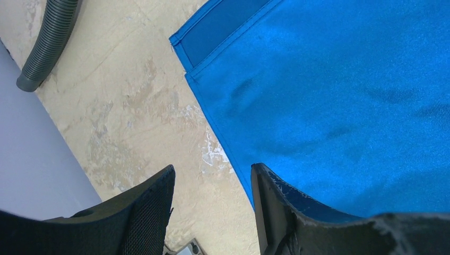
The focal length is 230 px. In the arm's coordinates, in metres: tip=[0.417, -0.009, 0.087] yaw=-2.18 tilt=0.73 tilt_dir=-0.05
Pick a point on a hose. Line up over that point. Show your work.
Hose: pixel (52, 46)
Where the gripper would land: (252, 141)
Gap right in the image ≈ -0.240 m
Gap up in the image ≈ 0.090 m
Image right, in the arm's axes = (cos(yaw), sin(yaw)) = (cos(-2.18), sin(-2.18)) = (-0.572, -0.820)
Image up, in the arm's axes = (-sin(yaw), cos(yaw)) = (0.820, -0.572)
Move = gap right × image right + gap up × image up = -0.240 × (-0.572, -0.820) + 0.090 × (0.820, -0.572) = (0.211, 0.145) m
New position = tip + move = (0.417, -0.009) + (0.211, 0.145) = (0.628, 0.136) m
Length of the move = √(0.211² + 0.145²) = 0.256 m
Lined up before moving (within 0.02 m)? 0.256 ≥ 0.02, so no
